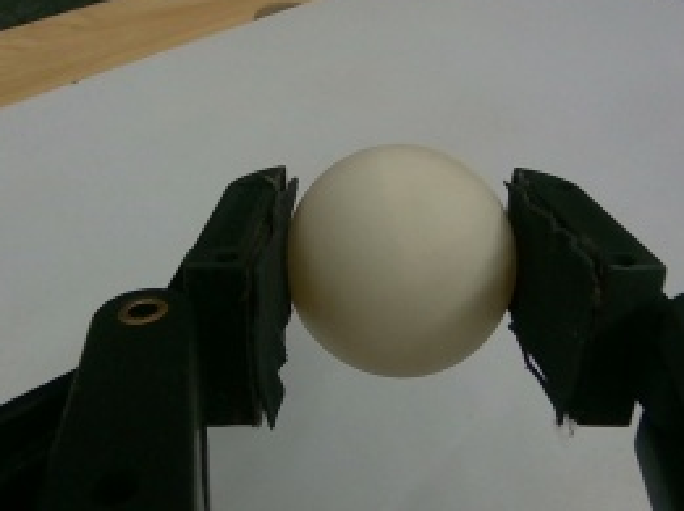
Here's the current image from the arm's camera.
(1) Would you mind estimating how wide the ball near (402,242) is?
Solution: approx. 3.6 centimetres
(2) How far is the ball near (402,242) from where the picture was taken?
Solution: approx. 8.4 centimetres
